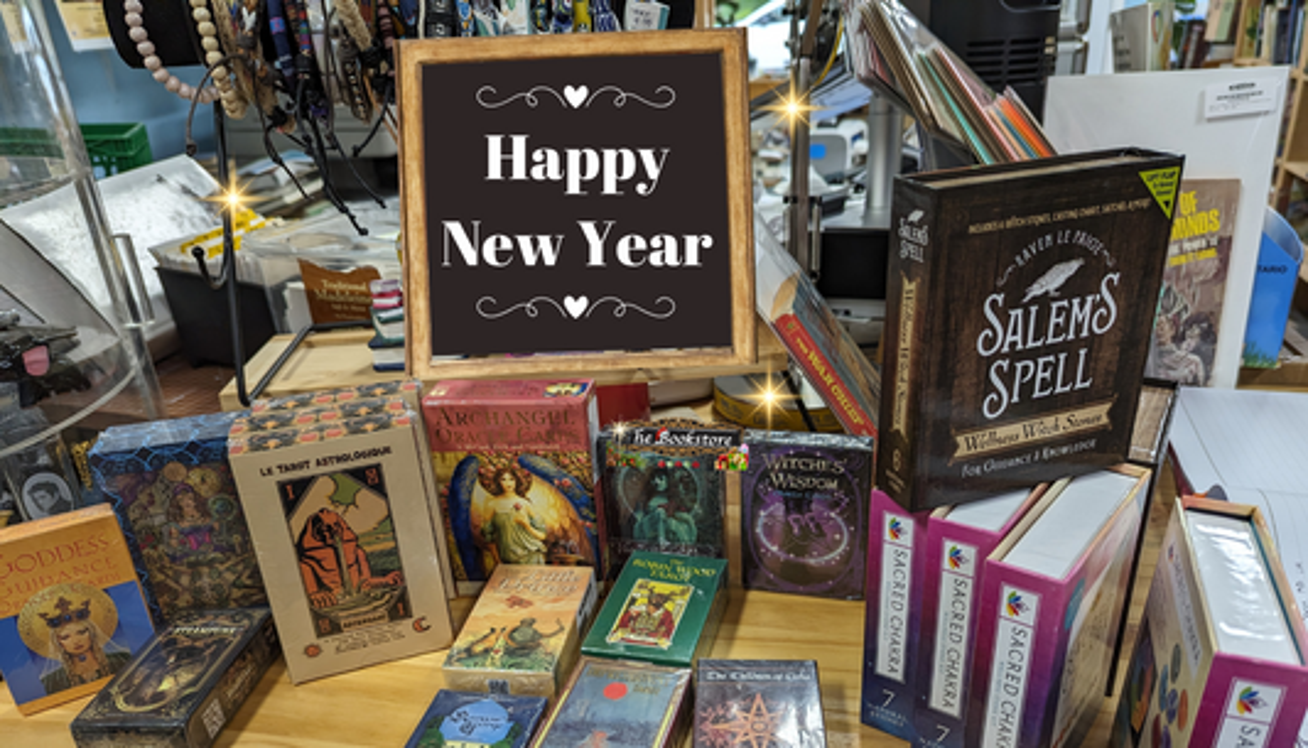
Q1. Find the depth of the chalkboard sign at pixel (577,202).
A1. 74.0 centimeters

Q2. Is pixel (479,50) less than 32 centimeters away from where the picture was taken? Write 1 for yes and 0 for no.
A2. 0

Q3. How far is pixel (661,334) from the chalkboard sign at pixel (577,202)?
A3. 10.9 centimeters

Q4. What is the distance between pixel (784,521) and pixel (479,50), measured point to point?
A4. 40.3 centimeters

Q5. What depth does the camera see pixel (359,484) at?
A5. 73.6 centimeters

Q6. Depth to pixel (661,334), please.
A6. 74.4 centimeters

